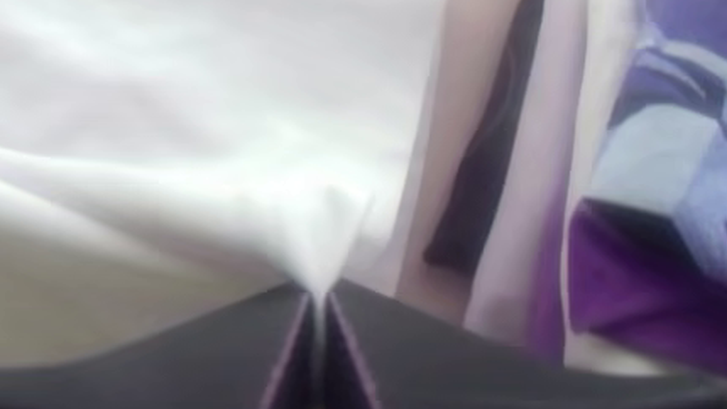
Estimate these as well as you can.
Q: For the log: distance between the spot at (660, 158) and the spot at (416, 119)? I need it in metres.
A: about 0.130 m
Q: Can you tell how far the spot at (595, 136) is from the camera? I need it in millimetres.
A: about 172 mm
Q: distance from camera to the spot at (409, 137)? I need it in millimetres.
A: about 246 mm
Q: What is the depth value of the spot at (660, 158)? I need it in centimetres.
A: about 13.4 cm
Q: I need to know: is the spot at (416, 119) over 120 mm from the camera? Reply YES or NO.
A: YES
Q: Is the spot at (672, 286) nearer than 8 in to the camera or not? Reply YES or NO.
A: YES
